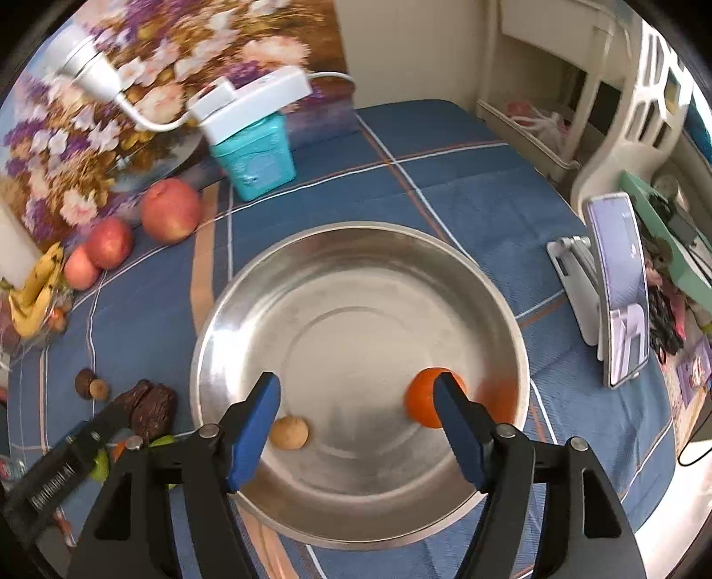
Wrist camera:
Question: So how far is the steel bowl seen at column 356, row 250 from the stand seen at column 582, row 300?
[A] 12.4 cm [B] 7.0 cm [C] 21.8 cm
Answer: C

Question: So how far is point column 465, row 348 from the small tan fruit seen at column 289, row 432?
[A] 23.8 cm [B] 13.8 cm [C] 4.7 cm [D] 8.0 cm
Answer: B

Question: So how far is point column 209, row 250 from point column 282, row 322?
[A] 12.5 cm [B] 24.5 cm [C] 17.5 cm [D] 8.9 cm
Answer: A

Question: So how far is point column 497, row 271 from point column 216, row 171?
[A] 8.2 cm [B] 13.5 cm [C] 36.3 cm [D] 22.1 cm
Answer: C

